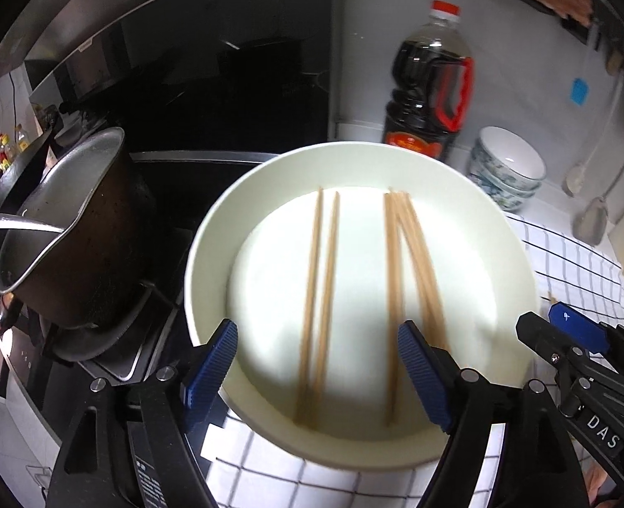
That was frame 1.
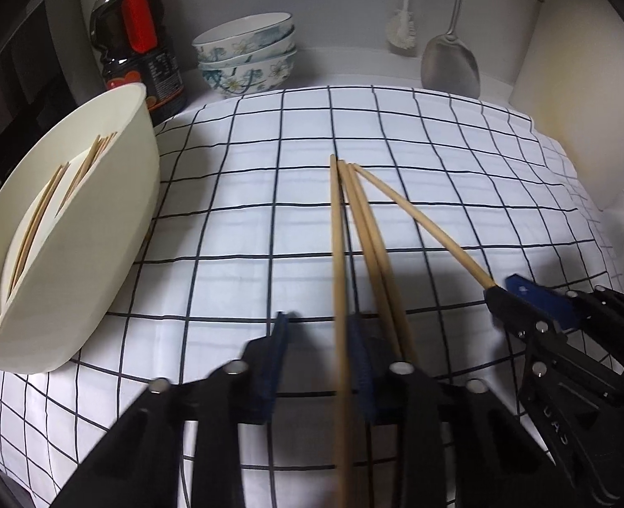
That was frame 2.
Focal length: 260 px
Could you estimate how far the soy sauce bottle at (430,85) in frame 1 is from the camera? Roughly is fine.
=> roughly 211 mm
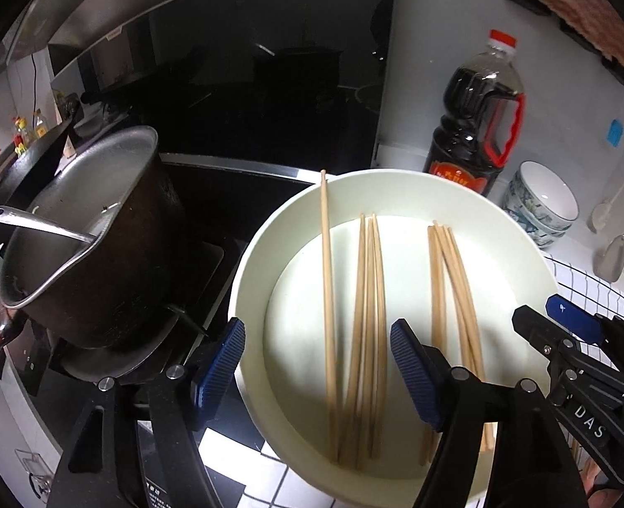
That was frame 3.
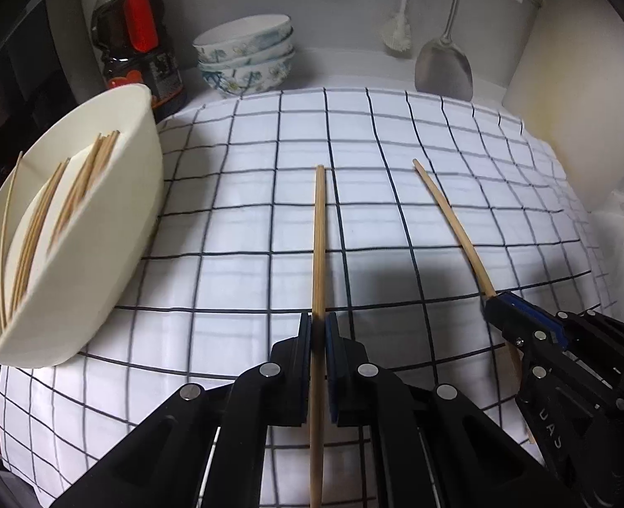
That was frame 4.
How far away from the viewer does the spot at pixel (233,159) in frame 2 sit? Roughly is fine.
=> roughly 195 mm
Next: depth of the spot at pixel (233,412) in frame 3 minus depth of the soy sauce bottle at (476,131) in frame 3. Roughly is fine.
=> roughly -39 mm
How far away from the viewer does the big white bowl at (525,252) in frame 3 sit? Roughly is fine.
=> roughly 194 mm
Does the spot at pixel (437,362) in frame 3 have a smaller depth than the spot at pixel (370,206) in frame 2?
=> yep
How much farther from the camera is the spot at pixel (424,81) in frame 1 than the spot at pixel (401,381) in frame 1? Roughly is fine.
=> roughly 36 mm
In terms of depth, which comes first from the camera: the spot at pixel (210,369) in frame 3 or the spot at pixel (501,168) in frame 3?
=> the spot at pixel (210,369) in frame 3
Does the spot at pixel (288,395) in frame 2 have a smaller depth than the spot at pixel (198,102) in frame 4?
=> yep
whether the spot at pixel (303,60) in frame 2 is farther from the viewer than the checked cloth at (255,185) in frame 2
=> yep
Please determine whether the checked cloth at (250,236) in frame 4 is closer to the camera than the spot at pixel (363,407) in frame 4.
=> nope
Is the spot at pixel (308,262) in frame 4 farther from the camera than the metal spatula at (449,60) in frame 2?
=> nope
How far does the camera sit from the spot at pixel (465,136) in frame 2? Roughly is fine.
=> roughly 215 mm
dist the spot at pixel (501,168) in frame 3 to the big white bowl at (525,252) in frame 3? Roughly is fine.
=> roughly 107 mm
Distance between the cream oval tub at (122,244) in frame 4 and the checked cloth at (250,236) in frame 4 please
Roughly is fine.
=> roughly 86 mm
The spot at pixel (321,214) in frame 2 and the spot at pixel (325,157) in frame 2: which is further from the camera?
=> the spot at pixel (325,157) in frame 2
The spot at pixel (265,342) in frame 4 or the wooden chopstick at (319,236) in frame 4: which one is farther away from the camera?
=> the wooden chopstick at (319,236) in frame 4
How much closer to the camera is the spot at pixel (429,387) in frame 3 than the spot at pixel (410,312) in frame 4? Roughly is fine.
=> 74 mm
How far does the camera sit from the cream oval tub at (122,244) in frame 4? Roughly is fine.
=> roughly 121 mm
